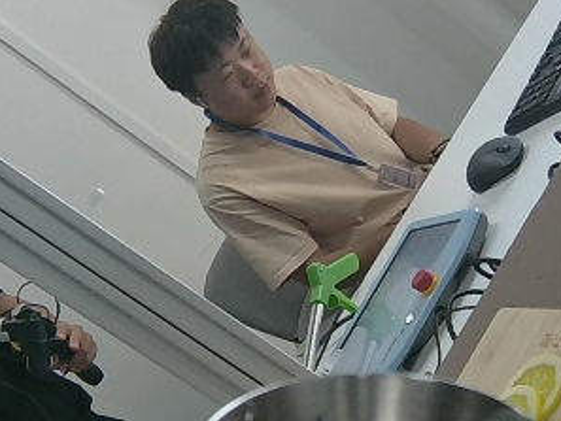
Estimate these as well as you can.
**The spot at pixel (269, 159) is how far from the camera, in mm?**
That's 1661 millimeters.

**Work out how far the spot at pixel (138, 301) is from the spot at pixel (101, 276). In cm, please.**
3.3 centimeters or so.

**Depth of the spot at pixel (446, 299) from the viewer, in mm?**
1033 millimeters.

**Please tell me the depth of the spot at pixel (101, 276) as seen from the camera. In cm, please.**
It's roughly 64.3 centimeters from the lens.

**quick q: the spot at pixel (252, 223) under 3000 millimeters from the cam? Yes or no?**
yes

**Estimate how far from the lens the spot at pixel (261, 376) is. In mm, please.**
Depth: 662 millimeters.

